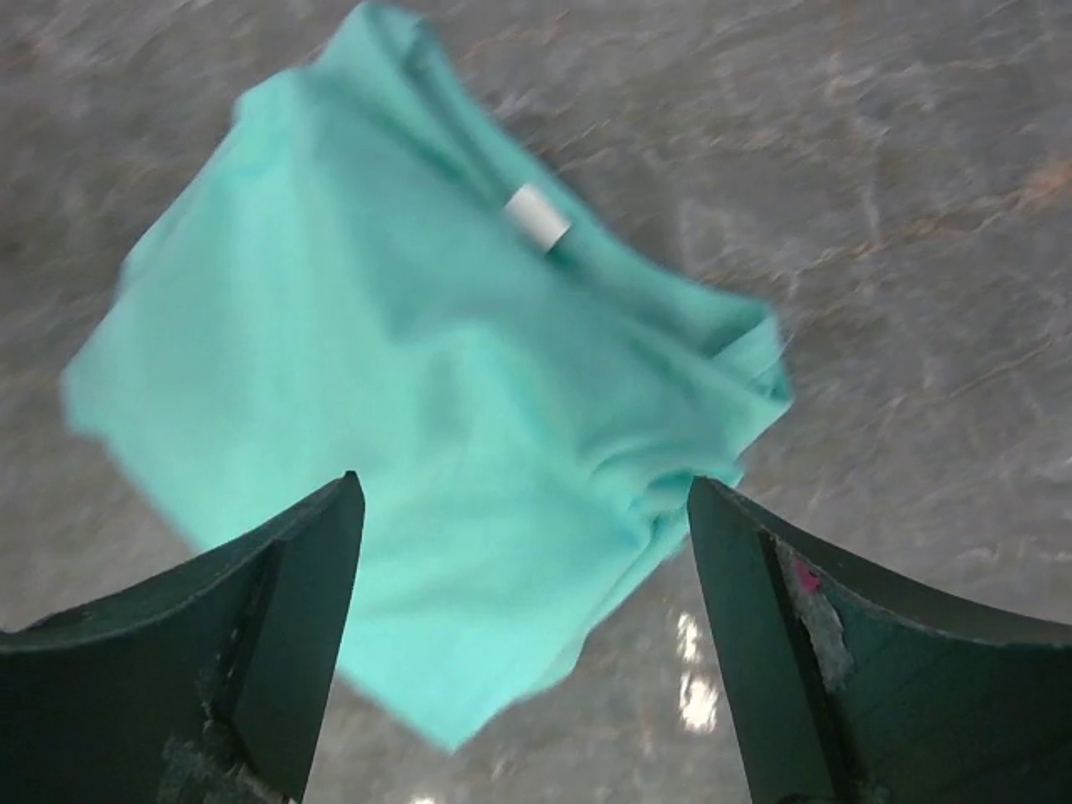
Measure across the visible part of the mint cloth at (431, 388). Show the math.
True span ≈ 21.8 cm
Endpoints: (188, 188), (651, 570)
Span in pixels = √((651 - 188)² + (570 - 188)²) = 600 px
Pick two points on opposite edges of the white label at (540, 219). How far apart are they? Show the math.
True span ≈ 2.4 cm
Endpoints: (514, 193), (559, 238)
Span in pixels = √((559 - 514)² + (238 - 193)²) = 64 px
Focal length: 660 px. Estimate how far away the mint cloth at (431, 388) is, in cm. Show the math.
Distance = focal length · true span / span in pixels = 660 · 21.8 / 600 = 24.0 cm
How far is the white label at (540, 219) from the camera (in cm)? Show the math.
Distance = focal length · true span / span in pixels = 660 · 2.4 / 64 = 24.8 cm
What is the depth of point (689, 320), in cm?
24.9
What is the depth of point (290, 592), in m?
0.105
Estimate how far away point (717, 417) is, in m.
0.236
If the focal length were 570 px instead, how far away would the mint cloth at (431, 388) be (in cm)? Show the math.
Distance = focal length · true span / span in pixels = 570 · 21.8 / 600 = 20.7 cm
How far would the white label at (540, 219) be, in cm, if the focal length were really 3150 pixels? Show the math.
Distance = focal length · true span / span in pixels = 3150 · 2.4 / 64 = 118.1 cm
